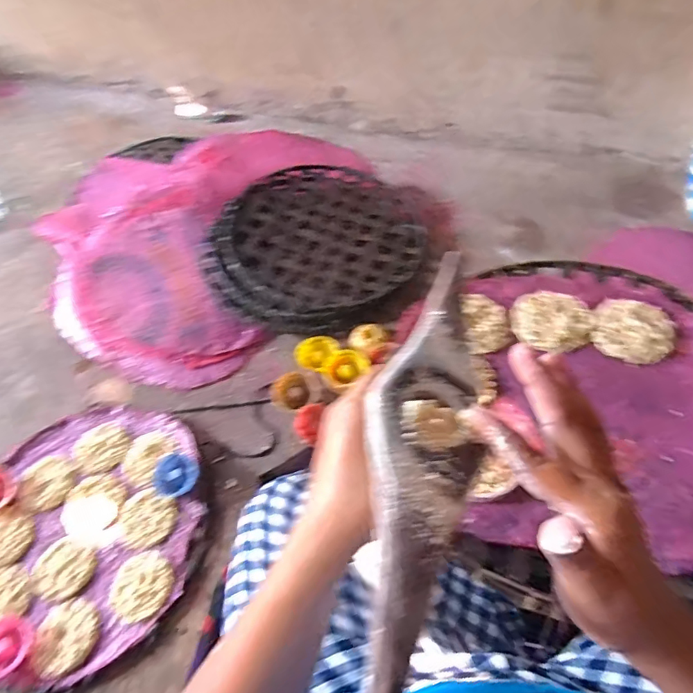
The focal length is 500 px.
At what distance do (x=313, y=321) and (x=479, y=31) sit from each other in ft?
2.06

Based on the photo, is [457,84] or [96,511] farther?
[457,84]

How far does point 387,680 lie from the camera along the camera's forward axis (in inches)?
7.33

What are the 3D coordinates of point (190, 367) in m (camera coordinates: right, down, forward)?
(-0.253, 0.034, 0.812)

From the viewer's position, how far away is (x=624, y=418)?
0.49 m

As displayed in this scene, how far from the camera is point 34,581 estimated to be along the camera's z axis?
0.64 m

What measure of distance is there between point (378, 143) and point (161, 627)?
1.01 meters

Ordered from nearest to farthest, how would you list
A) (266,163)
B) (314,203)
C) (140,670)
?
(140,670)
(314,203)
(266,163)

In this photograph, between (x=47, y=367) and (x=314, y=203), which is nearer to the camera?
(x=47, y=367)

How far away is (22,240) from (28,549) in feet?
2.20

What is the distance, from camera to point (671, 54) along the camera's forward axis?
0.84m

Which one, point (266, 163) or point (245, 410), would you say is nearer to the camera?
point (245, 410)

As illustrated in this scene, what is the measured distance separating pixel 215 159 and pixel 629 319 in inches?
34.64

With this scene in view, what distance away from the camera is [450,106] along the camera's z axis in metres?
1.04

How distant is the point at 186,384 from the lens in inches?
31.34

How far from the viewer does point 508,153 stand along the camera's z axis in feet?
3.49

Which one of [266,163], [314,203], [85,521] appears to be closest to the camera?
[85,521]

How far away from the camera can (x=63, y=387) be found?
84.0 centimetres

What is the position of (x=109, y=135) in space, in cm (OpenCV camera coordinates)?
(-59.0, -52.4, 124.0)

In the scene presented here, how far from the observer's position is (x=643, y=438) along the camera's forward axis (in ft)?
1.55

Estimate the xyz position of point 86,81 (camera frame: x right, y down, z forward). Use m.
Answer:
(-0.725, -0.737, 1.390)

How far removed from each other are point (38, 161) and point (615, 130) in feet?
4.14

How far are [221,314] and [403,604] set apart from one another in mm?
692
